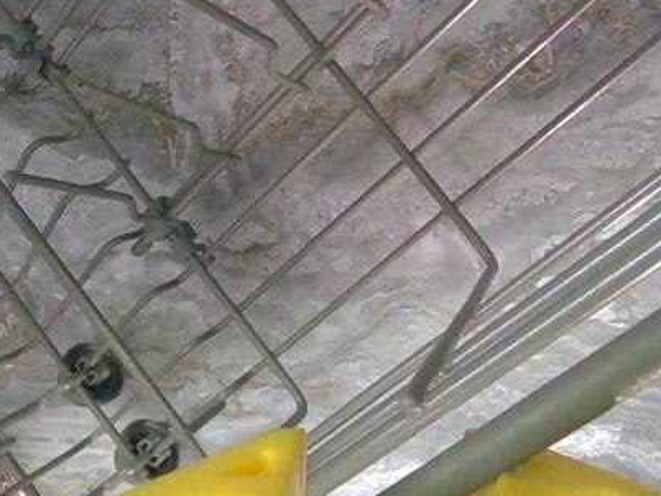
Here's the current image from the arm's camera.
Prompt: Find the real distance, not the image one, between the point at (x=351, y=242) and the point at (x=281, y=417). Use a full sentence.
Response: In the real scene, the point at (x=351, y=242) and the point at (x=281, y=417) are separated by 10.3cm, point to point.

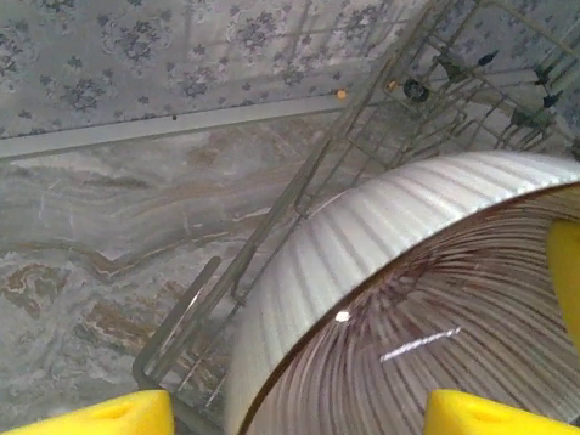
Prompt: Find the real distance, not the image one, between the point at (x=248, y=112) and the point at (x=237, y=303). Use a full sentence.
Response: In the real scene, the point at (x=248, y=112) and the point at (x=237, y=303) are separated by 23.5cm, point to point.

